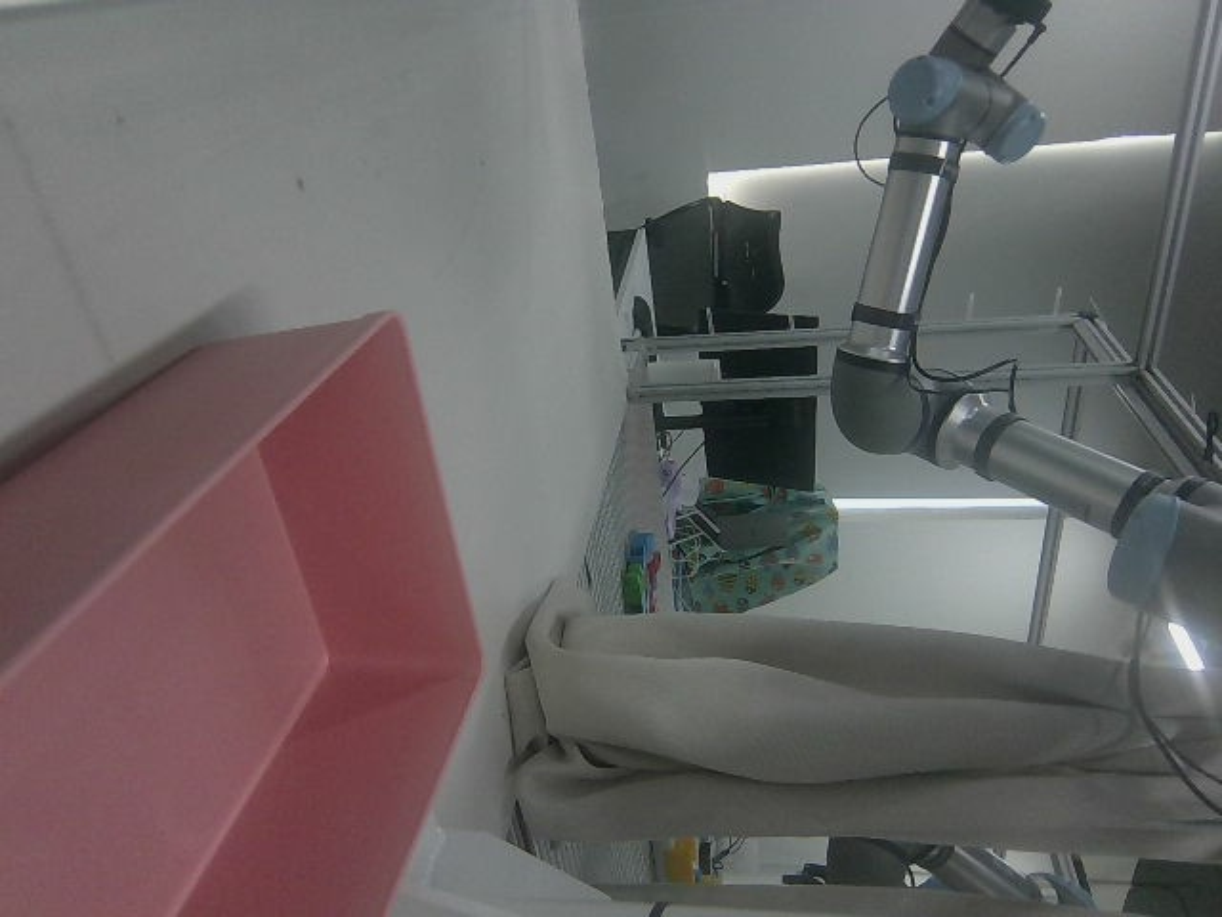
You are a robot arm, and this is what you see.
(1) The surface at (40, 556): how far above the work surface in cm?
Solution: 6.8 cm.
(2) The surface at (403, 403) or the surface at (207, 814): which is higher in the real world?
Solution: The surface at (403, 403).
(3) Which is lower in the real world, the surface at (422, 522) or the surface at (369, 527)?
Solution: The surface at (369, 527).
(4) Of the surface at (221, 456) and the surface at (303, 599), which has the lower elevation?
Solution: The surface at (303, 599).
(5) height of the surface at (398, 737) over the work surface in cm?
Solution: 6.8 cm.
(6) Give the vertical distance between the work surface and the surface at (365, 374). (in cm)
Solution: 7.7 cm.
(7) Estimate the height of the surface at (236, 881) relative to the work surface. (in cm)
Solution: 2.1 cm.
